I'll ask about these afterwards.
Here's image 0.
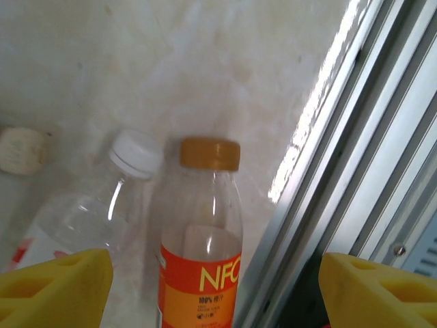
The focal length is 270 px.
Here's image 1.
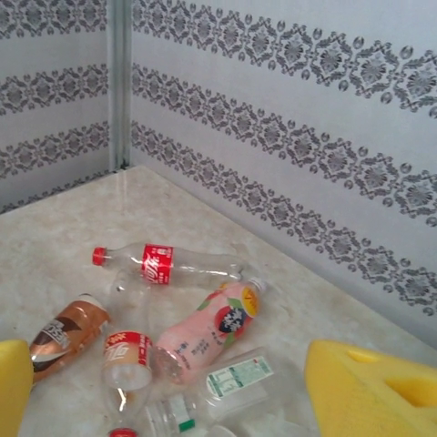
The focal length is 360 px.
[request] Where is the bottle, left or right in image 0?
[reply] left
